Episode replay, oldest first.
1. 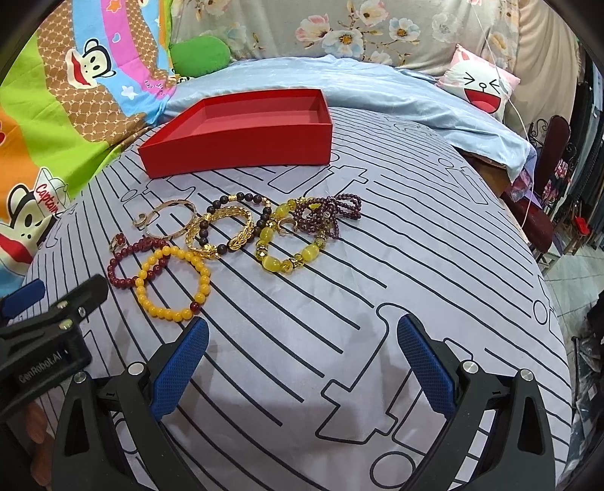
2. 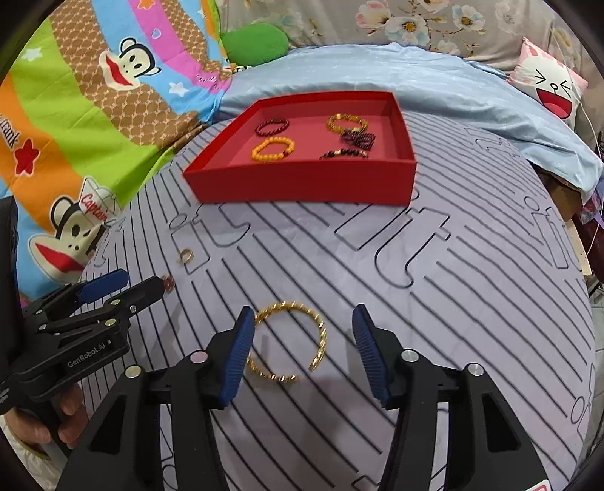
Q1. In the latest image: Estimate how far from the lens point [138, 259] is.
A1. 0.234 meters

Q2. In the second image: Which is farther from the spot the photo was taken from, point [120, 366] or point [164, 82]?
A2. Point [164, 82]

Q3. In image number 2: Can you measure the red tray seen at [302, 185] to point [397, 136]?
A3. 0.159 meters

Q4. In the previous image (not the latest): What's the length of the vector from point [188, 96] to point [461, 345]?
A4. 0.729 meters

